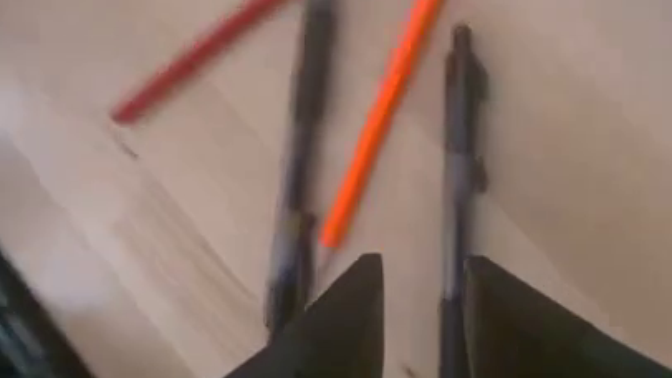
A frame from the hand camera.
In the real scene, the spot at (373,178) and the spot at (219,58) are separated by eight centimetres, point to point.
Measured from the camera, the farther of the spot at (154,285) and the spot at (558,22) is the spot at (154,285).
A straight line from the spot at (404,158) to the spot at (558,22) would be seven centimetres long.
